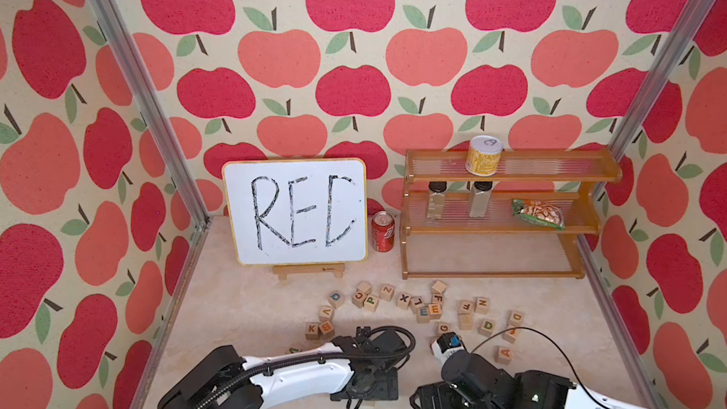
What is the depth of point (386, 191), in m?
1.190
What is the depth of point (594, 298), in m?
1.053
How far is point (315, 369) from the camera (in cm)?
55.2
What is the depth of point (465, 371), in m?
0.565
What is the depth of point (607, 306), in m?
1.070
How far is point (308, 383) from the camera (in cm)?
53.7
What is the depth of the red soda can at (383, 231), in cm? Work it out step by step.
Edges: (383, 210), (383, 252)
Real span ≈ 12.2 cm
Span in pixels = 252 − 210 = 42 px
Focal length ≈ 390 px
Depth = focal length × real span ÷ span in pixels = 390 × 12.2 ÷ 42 = 113.3 cm
